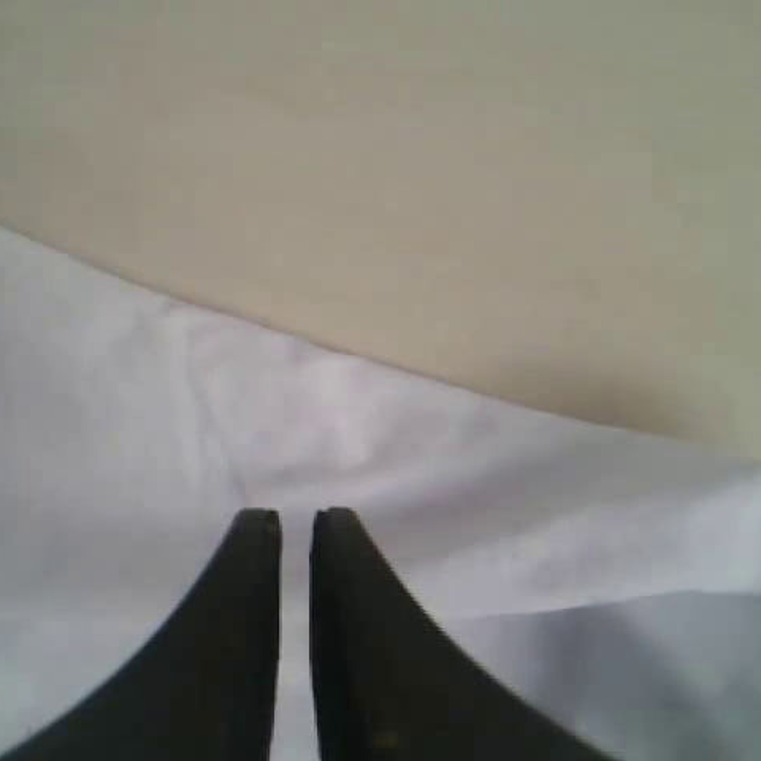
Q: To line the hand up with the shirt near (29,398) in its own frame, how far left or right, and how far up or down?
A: 8.1 centimetres left; 2.9 centimetres down
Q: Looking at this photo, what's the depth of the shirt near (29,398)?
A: about 24.7 centimetres
